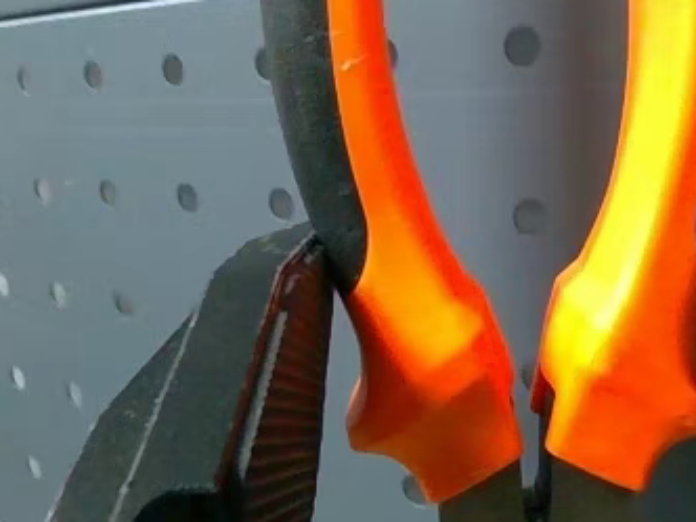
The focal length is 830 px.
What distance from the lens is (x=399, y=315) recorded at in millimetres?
87

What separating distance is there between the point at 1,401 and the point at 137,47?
0.111 metres

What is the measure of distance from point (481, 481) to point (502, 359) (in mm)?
15

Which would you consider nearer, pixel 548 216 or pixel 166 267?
pixel 548 216

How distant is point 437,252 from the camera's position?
0.088 metres

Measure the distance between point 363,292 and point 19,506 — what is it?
0.592 feet

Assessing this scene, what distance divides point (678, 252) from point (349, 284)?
0.114 ft

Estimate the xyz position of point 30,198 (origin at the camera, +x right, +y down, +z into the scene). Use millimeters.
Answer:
(-71, -15, 193)

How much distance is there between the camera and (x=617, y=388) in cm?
8.6

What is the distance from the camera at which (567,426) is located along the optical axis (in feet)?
0.291

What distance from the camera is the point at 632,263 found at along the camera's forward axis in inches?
3.29

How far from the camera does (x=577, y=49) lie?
10.6 centimetres

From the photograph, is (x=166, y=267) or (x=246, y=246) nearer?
(x=246, y=246)

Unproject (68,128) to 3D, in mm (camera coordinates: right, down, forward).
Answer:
(-58, -28, 178)

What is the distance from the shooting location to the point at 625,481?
3.60 inches

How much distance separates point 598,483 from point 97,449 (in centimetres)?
5.4

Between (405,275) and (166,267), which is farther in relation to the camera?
(166,267)

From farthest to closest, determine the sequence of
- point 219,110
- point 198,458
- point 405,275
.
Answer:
point 219,110 → point 405,275 → point 198,458

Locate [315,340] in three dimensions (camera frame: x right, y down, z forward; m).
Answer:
(-0.003, 0.008, 0.088)

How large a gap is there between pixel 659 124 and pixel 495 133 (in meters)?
0.038

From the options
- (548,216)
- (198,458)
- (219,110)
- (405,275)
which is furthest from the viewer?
(219,110)

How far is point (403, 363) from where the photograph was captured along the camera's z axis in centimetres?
8.8

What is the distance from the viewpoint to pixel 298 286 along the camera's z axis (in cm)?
8.2
